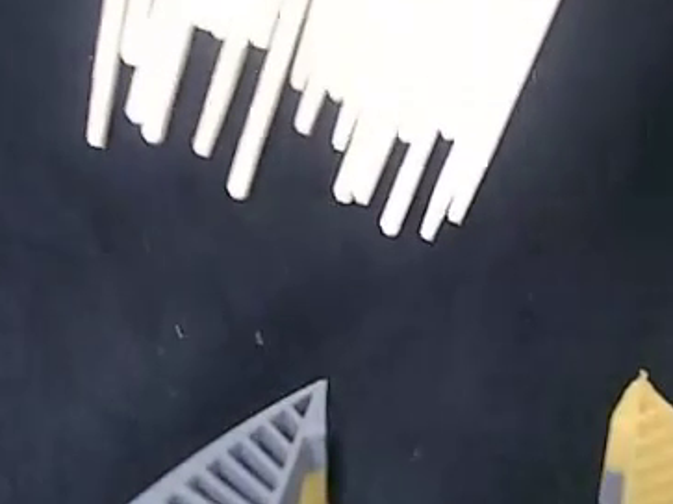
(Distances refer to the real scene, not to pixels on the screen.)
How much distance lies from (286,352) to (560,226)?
0.089 metres

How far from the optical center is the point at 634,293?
24.0 centimetres

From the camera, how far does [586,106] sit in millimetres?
229

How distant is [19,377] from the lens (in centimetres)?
26.2

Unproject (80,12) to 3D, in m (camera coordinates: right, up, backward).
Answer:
(-0.070, 0.065, -0.237)

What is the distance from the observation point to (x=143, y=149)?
243 millimetres

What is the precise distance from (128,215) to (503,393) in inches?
4.81

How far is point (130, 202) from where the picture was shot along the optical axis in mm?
247

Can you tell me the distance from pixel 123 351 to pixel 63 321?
0.064ft

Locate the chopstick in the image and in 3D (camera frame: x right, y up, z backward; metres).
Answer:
(343, 8), at (0.002, 0.065, -0.229)

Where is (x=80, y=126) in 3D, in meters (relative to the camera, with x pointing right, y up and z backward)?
(-0.072, 0.035, -0.243)

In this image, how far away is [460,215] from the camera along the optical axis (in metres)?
0.238

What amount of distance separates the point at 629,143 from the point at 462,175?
0.153ft

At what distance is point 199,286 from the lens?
0.822ft

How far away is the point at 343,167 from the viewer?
9.39 inches
